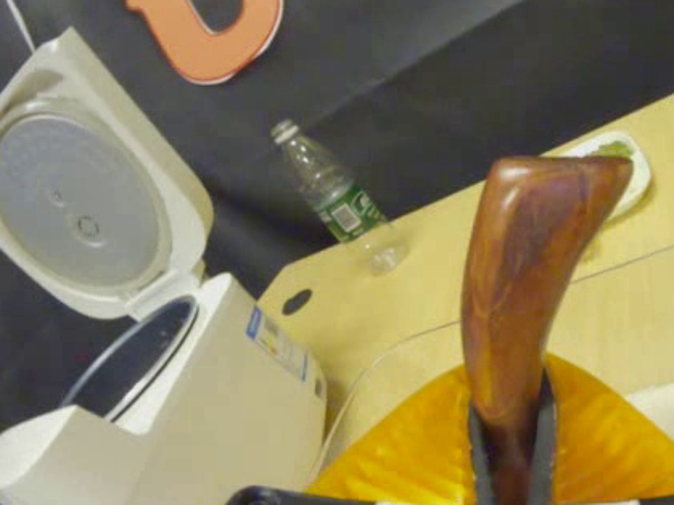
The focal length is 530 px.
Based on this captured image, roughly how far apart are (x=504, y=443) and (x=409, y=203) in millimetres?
707

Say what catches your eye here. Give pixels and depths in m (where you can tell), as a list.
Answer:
- wooden spoon (520, 279): 0.097 m
- water bottle (332, 190)

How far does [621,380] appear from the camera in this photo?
259 millimetres

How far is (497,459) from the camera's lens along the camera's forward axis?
0.365 feet

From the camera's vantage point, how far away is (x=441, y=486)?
0.091 m

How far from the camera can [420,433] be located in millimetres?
112

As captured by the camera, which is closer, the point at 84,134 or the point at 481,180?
the point at 84,134

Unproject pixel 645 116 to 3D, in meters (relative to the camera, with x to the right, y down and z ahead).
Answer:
(0.358, -0.176, 0.503)

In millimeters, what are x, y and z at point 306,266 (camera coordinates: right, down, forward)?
(-50, 26, 835)

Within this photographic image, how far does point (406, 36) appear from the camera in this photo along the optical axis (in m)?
0.660

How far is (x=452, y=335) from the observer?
408mm

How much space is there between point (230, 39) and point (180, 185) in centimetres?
48.2

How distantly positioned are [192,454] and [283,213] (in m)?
0.648

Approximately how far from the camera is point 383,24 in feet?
2.183

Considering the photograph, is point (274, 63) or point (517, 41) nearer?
point (517, 41)

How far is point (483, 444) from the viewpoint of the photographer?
0.105 m

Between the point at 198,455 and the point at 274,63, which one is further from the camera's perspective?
the point at 274,63

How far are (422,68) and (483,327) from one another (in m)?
0.655
